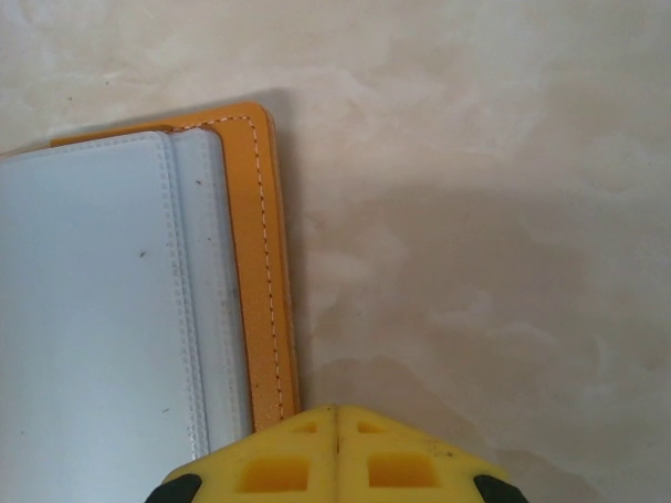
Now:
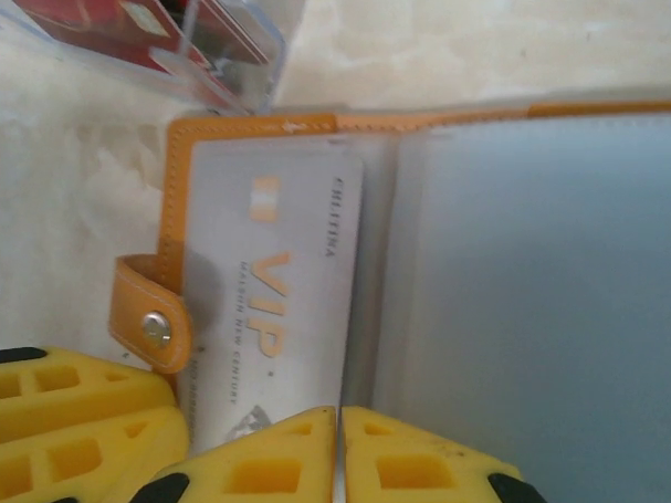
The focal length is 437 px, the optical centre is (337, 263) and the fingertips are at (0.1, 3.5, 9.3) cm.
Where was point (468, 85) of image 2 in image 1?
[38, 126]
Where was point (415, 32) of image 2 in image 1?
out of view
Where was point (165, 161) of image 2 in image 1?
out of view
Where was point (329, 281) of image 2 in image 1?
out of view
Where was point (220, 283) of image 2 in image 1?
out of view
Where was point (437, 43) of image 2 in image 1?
[14, 96]
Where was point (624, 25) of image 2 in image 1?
[125, 74]
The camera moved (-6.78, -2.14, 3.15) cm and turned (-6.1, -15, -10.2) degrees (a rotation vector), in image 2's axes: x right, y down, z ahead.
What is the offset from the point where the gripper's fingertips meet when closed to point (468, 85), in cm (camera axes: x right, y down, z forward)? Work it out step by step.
Same point in image 1: (38, 126)
Lens distortion: small
Without the rotation = (38, 126) rotated by (6.1, 15, 10.2) degrees = (203, 56)
Parallax in x = 203 − 468 = -265 px
Pixels from centre = 203 − 337 = -134 px
Depth = (focal length × move right − pixels from centre × move ahead) / parallax = (437 × (-6.78) − (-134) × 3.15) / (-265) = (-2962.86 − (-422.1)) / (-265) = -2540.76 / (-265) = 9.6 cm
Right of the camera = (x − centre x) × depth / focal length = (468 − 337) × 9.6 / 437 = 2.9 cm
Down from the camera = (y − centre y) × depth / focal length = (85 − 263) × 9.6 / 437 = -3.9 cm
From the fingertips = (right, down, depth) − fingertips = (2.9, -3.9, 9.6) − (0.1, 3.5, 9.3) = (2.8, -7.4, 0.3) cm
Would the fingertips close on that exact spot? no
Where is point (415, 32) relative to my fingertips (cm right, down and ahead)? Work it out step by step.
Same point in image 1: out of view, so can't triangulate
Depth by eye ≈ 10.0 cm
Right of the camera = (x − centre x) × depth / focal length = (415 − 337) × 10.0 / 437 = 1.8 cm
Down from the camera = (y − centre y) × depth / focal length = (32 − 263) × 10.0 / 437 = -5.3 cm
From the fingertips = (right, down, depth) − fingertips = (1.8, -5.3, 10.0) − (0.1, 3.5, 9.3) = (1.7, -8.8, 0.7) cm
Would the fingertips close on that exact spot? no
